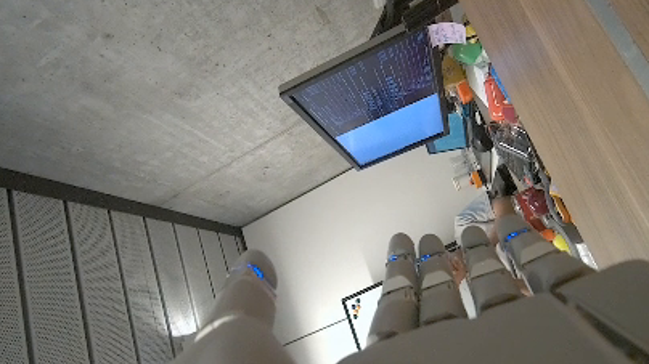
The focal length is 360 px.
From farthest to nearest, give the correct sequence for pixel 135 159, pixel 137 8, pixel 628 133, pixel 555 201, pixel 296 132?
pixel 296 132 → pixel 135 159 → pixel 137 8 → pixel 555 201 → pixel 628 133

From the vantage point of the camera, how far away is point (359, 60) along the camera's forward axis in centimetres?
82.4

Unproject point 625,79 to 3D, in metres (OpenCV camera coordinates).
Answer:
(0.221, -0.068, 0.258)

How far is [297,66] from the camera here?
4.993 feet

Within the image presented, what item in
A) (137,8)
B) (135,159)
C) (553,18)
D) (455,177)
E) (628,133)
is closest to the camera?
(628,133)

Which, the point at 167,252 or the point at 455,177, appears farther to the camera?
the point at 455,177

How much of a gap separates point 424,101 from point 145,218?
158.9 centimetres

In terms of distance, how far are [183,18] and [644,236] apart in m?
1.25

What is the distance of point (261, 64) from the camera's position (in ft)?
4.77

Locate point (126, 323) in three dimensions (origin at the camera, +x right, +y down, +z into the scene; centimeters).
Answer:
(-87.4, 58.1, 157.3)

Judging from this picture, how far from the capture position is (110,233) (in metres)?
1.74

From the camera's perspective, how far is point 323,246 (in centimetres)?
244.8

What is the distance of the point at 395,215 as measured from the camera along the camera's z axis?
2.32 metres

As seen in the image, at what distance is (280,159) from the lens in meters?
2.08

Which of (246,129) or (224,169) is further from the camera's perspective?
(224,169)

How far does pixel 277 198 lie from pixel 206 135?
87.5cm

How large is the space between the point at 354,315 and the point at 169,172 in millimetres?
1182

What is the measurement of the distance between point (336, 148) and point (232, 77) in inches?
20.99

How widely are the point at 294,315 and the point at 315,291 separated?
0.705ft

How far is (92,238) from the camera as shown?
1.64m

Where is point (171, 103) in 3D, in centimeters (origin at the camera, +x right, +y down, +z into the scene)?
(-58.6, -26.7, 146.9)

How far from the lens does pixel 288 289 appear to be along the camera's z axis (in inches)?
96.83

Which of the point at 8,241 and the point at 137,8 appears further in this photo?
the point at 8,241
